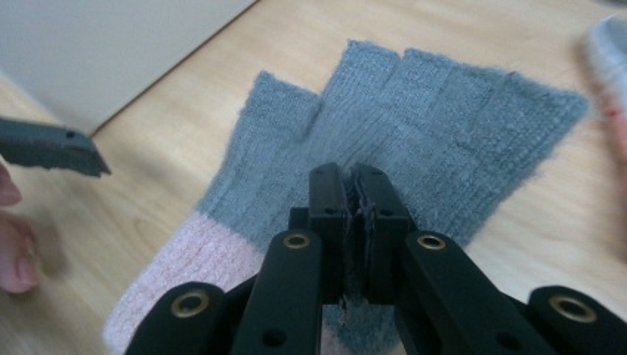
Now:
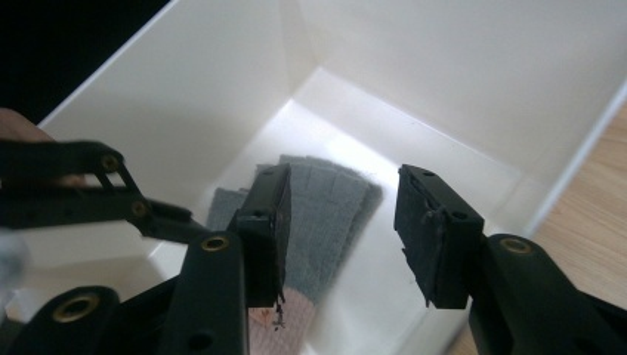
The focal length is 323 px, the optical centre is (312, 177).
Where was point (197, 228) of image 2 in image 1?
moved
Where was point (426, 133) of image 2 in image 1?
out of view
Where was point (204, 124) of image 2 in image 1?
out of view
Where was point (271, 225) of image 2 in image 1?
on the gripper
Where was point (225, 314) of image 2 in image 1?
on the gripper
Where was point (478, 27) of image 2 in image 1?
out of view
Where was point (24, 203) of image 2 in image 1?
moved
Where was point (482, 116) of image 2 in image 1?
out of view
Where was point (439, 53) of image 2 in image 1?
out of view
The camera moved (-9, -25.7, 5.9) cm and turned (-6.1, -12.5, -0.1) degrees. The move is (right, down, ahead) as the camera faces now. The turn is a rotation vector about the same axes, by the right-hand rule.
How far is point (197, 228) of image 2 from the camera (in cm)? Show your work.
In image 1: it moved, so can't triangulate
Depth by eye ≈ 15.2 cm
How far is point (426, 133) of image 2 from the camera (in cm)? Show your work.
In image 1: out of view, so can't triangulate
Depth by eye ≈ 26.3 cm
